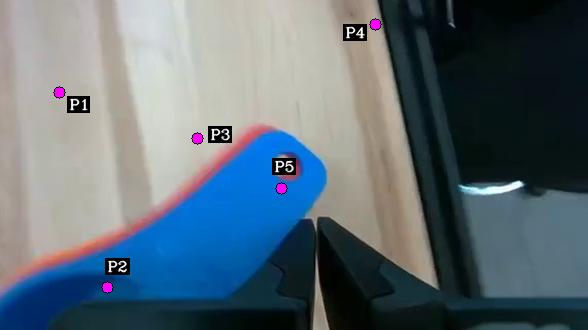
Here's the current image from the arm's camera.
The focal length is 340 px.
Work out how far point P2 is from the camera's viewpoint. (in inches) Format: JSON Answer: {"estimate_in": 4.4}
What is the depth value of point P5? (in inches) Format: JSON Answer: {"estimate_in": 4.9}
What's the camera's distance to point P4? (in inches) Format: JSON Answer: {"estimate_in": 7.5}
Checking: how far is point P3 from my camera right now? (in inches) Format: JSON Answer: {"estimate_in": 6.9}
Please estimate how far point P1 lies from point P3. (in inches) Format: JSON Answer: {"estimate_in": 3.1}
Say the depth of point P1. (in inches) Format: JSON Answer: {"estimate_in": 6.8}
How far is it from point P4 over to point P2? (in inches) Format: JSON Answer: {"estimate_in": 7.1}
